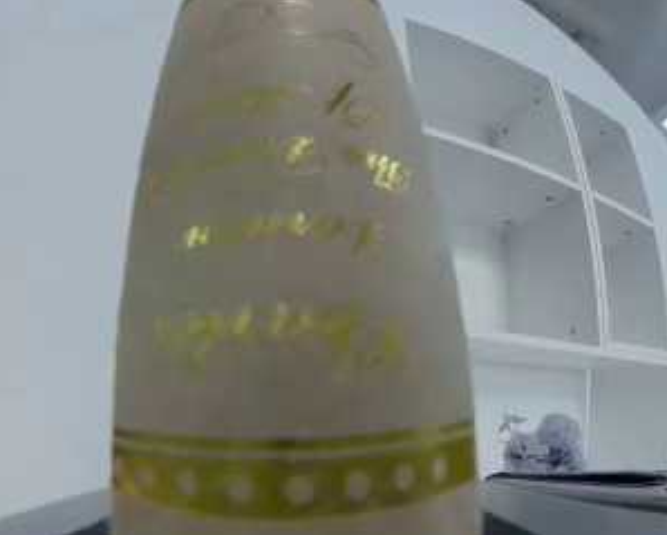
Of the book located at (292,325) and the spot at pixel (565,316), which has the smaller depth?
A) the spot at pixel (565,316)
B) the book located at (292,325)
B) the book located at (292,325)
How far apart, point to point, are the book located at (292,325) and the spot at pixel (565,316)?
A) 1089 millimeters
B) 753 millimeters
B) 753 millimeters
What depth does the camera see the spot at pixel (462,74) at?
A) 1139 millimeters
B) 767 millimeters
B) 767 millimeters
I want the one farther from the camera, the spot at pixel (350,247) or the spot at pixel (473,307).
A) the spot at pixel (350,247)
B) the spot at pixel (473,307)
B) the spot at pixel (473,307)
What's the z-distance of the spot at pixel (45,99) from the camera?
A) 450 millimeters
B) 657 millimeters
B) 657 millimeters
